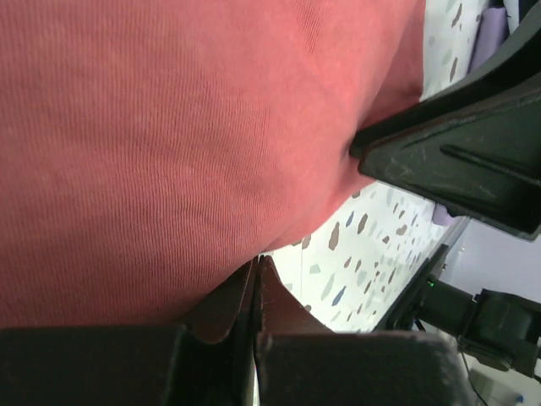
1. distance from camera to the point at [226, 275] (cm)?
10.8
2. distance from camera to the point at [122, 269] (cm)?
8.4
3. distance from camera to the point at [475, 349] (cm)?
39.3
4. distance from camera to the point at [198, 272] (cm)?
9.8
